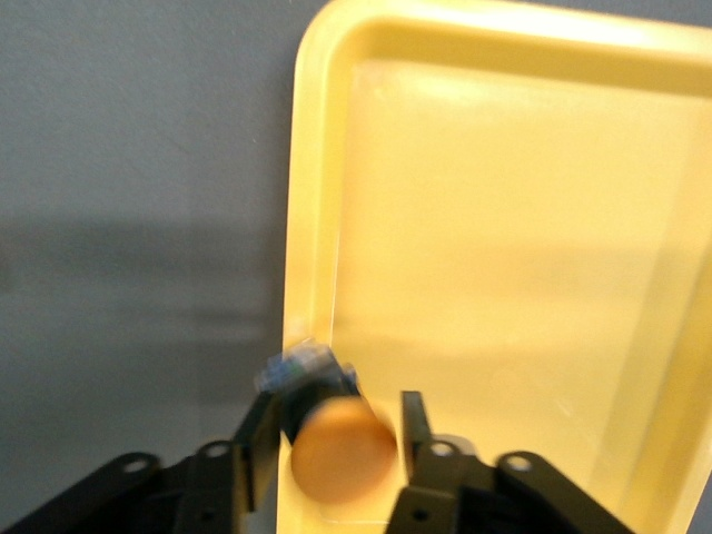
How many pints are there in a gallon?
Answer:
Eight pints
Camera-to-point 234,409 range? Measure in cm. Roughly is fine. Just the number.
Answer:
26
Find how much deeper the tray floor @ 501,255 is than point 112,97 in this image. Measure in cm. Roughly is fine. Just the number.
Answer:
4
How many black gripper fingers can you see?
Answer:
Two
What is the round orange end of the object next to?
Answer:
It is between your two black gripper fingers.
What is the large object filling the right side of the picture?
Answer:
A yellow tray
